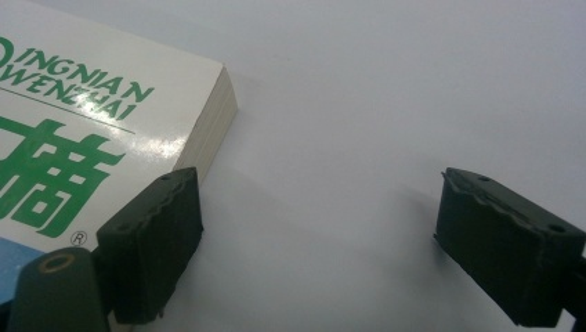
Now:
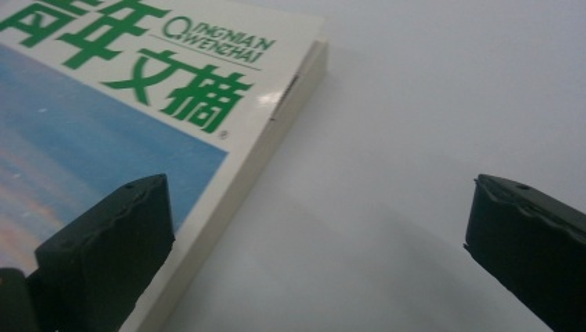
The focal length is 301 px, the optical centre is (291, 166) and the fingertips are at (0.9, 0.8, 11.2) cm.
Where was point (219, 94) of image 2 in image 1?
[67, 170]
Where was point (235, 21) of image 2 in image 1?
[86, 51]
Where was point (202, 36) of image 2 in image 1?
[33, 72]
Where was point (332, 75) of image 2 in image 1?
[243, 110]
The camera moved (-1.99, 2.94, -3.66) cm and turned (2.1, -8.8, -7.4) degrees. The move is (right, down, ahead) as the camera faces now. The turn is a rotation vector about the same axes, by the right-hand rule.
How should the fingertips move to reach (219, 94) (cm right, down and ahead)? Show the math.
Match in image 1: (67, 170)
Lens distortion: small
With the camera's turn undone = (67, 170) rotated by (-2.1, 8.8, 7.4) degrees = (132, 157)
Shift in x = 132 − 219 = -87 px
Pixels from centre = 132 − 291 = -159 px
Depth = (focal length × move right − pixels from centre × move ahead) / shift = (301 × (-1.99) − (-159) × (-3.66)) / (-87) = (-598.99 − 581.94) / (-87) = -1180.93 / (-87) = 13.6 cm
Right of the camera = (x − centre x) × depth / focal length = (219 − 291) × 13.6 / 301 = -3.3 cm
Down from the camera = (y − centre y) × depth / focal length = (94 − 166) × 13.6 / 301 = -3.3 cm
Offset = (right, down, depth) − fingertips = (-3.3, -3.3, 13.6) − (0.9, 0.8, 11.2) = (-4.2, -4.1, 2.4) cm
Between the fingers? no
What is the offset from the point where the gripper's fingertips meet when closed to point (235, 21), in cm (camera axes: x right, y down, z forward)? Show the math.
Match in image 1: (86, 51)
Lens distortion: small
With the camera's turn undone = (86, 51) rotated by (-2.1, 8.8, 7.4) degrees = (164, 52)
Shift in x = 164 − 235 = -71 px
Pixels from centre = 164 − 291 = -127 px
Depth = (focal length × move right − pixels from centre × move ahead) / shift = (301 × (-1.99) − (-127) × (-3.66)) / (-71) = (-598.99 − 464.82) / (-71) = -1063.81 / (-71) = 15.0 cm
Right of the camera = (x − centre x) × depth / focal length = (235 − 291) × 15.0 / 301 = -2.8 cm
Down from the camera = (y − centre y) × depth / focal length = (21 − 166) × 15.0 / 301 = -7.2 cm
Offset = (right, down, depth) − fingertips = (-2.8, -7.2, 15.0) − (0.9, 0.8, 11.2) = (-3.7, -8.0, 3.8) cm
Between the fingers? no
